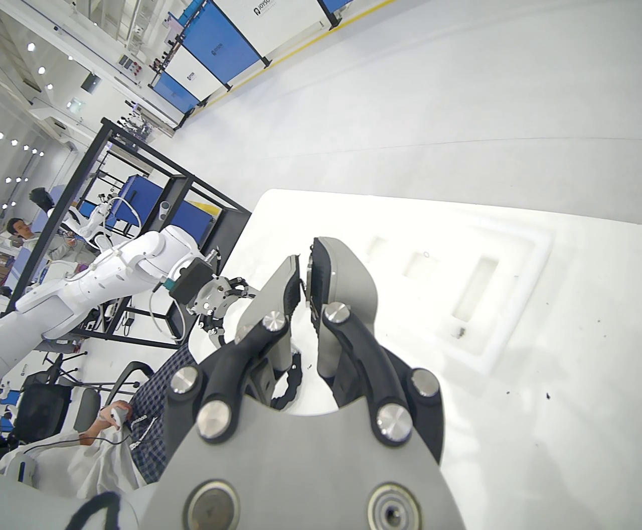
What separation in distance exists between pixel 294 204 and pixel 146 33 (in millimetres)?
5759

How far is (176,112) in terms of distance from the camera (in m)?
4.87

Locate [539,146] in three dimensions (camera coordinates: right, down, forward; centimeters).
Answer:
(94.7, -44.7, 90.6)

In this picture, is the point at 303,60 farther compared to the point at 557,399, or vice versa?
the point at 303,60

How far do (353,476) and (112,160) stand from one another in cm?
606.3

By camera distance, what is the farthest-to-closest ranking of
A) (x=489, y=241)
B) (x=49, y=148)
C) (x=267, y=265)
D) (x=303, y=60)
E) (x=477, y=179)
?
(x=49, y=148)
(x=303, y=60)
(x=477, y=179)
(x=267, y=265)
(x=489, y=241)

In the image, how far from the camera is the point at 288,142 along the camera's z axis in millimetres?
2226

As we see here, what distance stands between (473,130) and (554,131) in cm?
33.5

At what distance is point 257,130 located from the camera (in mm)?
2803

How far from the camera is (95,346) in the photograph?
3.79 meters

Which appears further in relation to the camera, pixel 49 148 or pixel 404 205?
pixel 49 148

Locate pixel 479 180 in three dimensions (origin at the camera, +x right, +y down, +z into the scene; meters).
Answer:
(0.746, -0.330, 1.018)

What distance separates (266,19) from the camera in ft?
9.12

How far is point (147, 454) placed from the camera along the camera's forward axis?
2.345 feet

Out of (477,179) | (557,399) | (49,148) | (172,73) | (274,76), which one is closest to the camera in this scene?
(557,399)

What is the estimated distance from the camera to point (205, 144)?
3843 millimetres

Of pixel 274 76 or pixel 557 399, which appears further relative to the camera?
pixel 274 76

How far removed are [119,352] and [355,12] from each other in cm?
484.8

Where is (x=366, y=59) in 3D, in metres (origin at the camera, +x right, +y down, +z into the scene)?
(0.479, -1.673, 1.962)

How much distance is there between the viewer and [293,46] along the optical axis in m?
3.11

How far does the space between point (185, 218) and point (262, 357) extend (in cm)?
242.6

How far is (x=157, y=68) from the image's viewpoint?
4148 millimetres

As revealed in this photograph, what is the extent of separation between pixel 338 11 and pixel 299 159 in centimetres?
198.5
